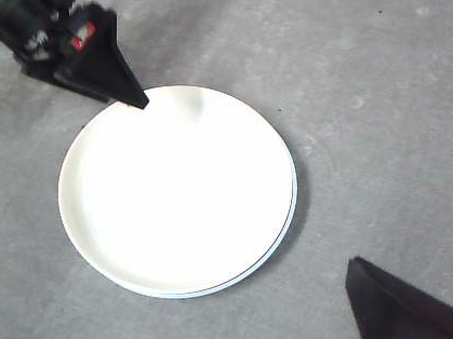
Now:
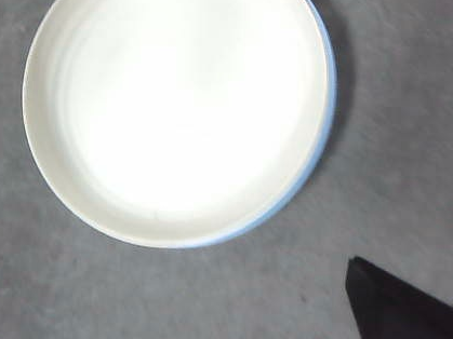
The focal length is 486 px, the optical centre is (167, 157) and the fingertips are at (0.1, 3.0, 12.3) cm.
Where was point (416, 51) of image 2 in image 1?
[352, 192]
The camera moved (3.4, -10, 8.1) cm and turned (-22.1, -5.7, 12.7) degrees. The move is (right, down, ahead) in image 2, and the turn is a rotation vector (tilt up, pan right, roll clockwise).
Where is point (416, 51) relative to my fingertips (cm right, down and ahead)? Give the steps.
Same point in image 1: (352, 192)
Lens distortion: small
Without the rotation = (352, 192) rotated by (22.1, 5.7, -12.7) degrees = (406, -56)
Disparity in y = -56 − 51 = -107 px
Pixels from centre = -56 − 157 = -213 px
Depth = (focal length × move down − pixels from centre × move ahead) / disparity = (486 × (-10) − (-213) × 8.1) / (-107) = (-4860 − (-1725.3)) / (-107) = -3134.7 / (-107) = 29.3 cm
Right of the camera = (x − centre x) × depth / focal length = (416 − 167) × 29.3 / 486 = 15.0 cm
Down from the camera = (y − centre y) × depth / focal length = (51 − 157) × 29.3 / 486 = -6.4 cm
Offset = (right, down, depth) − fingertips = (15.0, -6.4, 29.3) − (0.1, 3.0, 12.3) = (14.9, -9.4, 17.0) cm
Between the fingers? no
